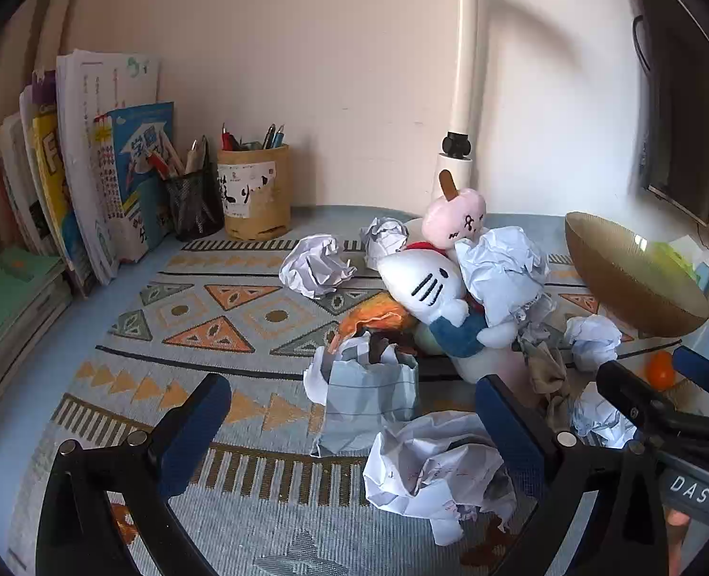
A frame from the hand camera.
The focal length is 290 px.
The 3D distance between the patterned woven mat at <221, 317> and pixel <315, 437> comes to 14 cm.
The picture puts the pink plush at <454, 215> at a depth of 17 cm.
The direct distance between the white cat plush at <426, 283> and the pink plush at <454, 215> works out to 5 cm.
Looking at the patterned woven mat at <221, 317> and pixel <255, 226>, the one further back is pixel <255, 226>.
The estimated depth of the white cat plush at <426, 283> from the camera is 16 cm.
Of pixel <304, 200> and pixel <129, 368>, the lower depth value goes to pixel <129, 368>.
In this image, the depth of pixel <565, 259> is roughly 36 cm.
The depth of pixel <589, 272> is 25 cm.
